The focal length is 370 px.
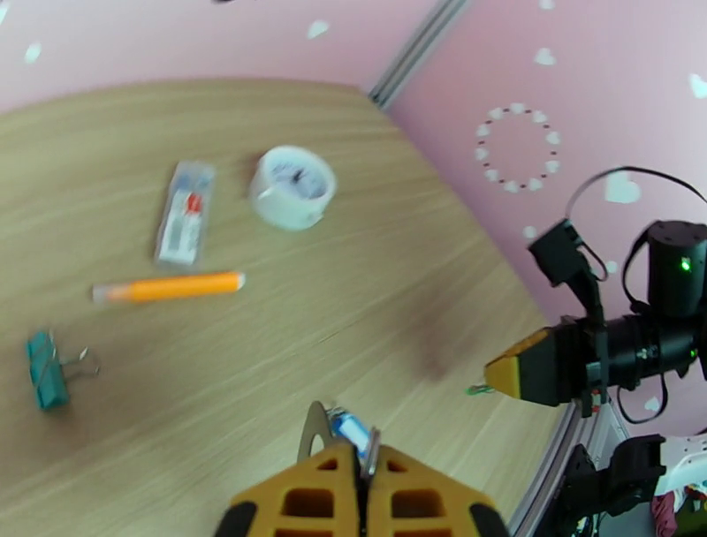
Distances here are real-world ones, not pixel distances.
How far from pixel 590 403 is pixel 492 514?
21.8 centimetres

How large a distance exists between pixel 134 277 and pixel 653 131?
2.452 ft

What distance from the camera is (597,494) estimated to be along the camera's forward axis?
0.32m

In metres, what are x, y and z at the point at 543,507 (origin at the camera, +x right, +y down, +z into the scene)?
(0.222, 0.284, 0.341)

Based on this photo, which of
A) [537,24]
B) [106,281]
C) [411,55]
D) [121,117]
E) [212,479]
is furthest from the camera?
[411,55]

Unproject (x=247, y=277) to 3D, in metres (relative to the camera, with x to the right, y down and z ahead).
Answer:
(-0.102, 0.001, 0.320)

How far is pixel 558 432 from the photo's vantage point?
43.3 cm

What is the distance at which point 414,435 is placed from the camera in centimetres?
31.8

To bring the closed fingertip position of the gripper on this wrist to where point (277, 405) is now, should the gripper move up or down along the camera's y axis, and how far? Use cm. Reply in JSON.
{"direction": "down", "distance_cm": 5.2}

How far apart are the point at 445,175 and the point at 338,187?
0.35 m

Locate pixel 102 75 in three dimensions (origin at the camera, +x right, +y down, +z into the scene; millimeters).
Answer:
(-342, -265, 329)

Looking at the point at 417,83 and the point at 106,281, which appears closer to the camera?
the point at 106,281

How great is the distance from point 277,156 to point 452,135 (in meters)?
0.45

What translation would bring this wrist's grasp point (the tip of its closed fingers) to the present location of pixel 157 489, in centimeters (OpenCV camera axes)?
(-13.9, 9.4, 9.4)

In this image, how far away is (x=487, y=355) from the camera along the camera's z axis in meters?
0.44

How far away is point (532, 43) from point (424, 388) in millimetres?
626

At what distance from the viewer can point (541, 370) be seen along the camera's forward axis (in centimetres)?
25.3

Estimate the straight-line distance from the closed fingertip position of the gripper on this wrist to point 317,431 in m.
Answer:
0.20

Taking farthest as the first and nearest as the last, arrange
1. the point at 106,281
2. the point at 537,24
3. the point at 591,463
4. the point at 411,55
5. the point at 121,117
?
1. the point at 411,55
2. the point at 537,24
3. the point at 591,463
4. the point at 121,117
5. the point at 106,281

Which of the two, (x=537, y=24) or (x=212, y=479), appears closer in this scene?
(x=212, y=479)

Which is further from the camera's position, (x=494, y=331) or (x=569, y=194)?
(x=569, y=194)

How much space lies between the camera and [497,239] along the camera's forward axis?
0.70 m

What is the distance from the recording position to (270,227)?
365mm

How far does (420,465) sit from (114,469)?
22.0 cm

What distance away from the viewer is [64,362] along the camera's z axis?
0.19m

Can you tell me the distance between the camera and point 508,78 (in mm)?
583

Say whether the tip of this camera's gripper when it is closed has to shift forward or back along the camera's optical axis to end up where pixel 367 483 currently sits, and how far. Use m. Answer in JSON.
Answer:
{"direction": "back", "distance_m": 0.020}
